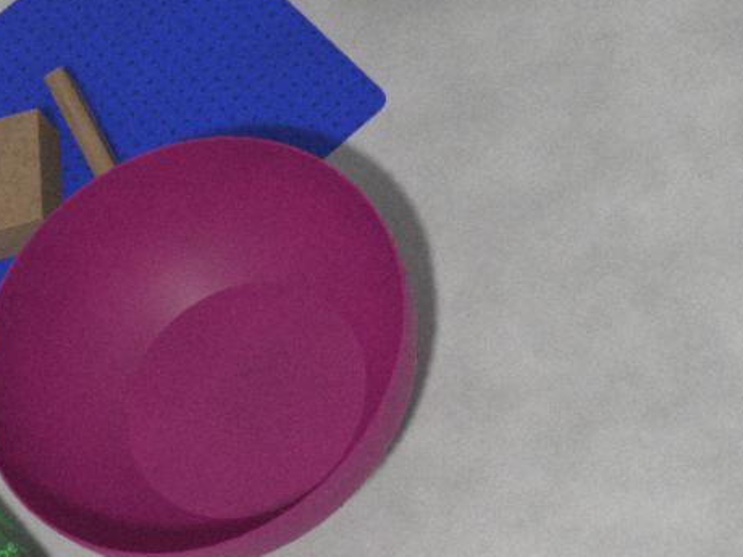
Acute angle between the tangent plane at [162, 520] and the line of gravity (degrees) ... 52
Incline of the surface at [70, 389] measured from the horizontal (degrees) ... 48
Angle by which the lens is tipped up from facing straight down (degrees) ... 30
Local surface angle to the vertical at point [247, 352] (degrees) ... 90
